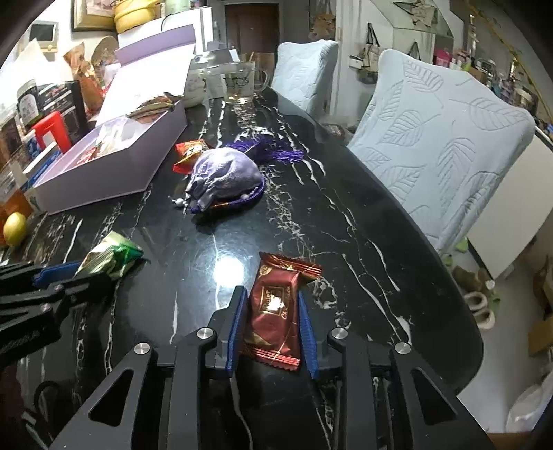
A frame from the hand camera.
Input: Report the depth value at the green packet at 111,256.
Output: 12.8 centimetres or so.
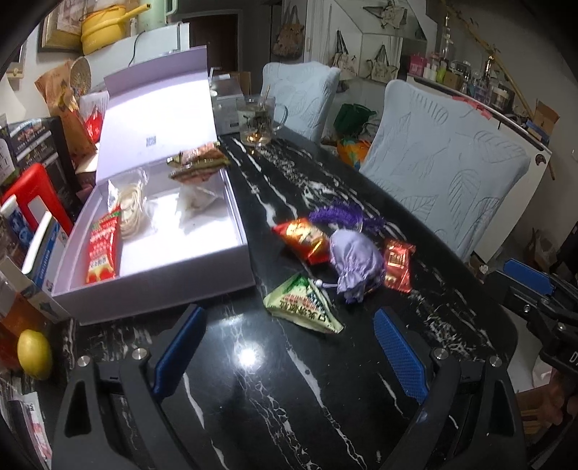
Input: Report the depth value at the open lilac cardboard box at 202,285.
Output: 19.0 centimetres or so.
